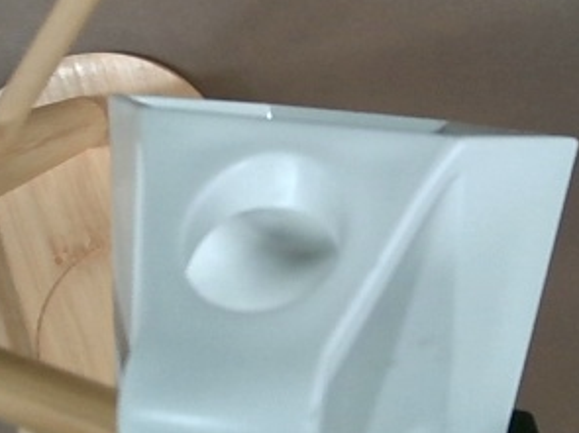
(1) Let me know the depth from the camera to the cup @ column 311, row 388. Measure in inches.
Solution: 4.0 in.
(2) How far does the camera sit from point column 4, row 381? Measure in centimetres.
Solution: 11.5 cm.
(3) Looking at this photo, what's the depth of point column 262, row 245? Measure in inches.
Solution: 4.4 in.
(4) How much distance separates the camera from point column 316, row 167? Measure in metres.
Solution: 0.112 m.
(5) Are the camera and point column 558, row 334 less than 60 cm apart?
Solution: Yes.
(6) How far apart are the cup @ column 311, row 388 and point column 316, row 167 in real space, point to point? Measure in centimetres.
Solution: 3.2 cm.
